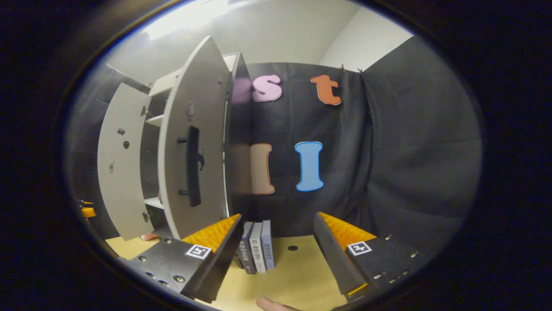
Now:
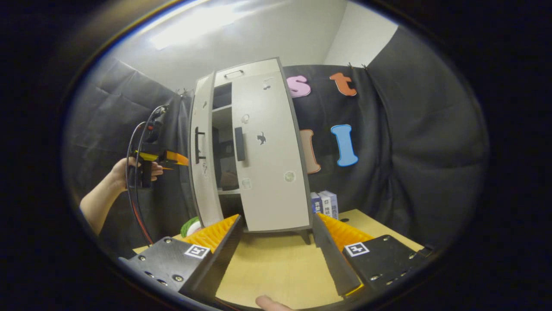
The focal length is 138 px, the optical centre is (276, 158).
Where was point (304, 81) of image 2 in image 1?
[277, 82]
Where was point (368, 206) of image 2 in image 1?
hidden
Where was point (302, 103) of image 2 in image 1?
[266, 109]
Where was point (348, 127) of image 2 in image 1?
[319, 145]
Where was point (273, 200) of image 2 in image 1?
hidden
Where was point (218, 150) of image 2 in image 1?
[170, 156]
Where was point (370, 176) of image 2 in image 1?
[335, 205]
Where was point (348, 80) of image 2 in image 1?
[334, 85]
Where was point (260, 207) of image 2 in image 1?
hidden
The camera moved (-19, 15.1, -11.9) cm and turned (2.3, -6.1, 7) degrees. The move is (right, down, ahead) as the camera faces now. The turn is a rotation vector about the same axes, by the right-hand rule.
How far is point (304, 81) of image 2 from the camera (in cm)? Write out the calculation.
Match in image 1: (277, 82)
Lens distortion: too large to triangulate
Depth ≈ 87.6 cm
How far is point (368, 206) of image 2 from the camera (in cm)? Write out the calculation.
Match in image 1: hidden, so can't triangulate
Depth ≈ 80.3 cm
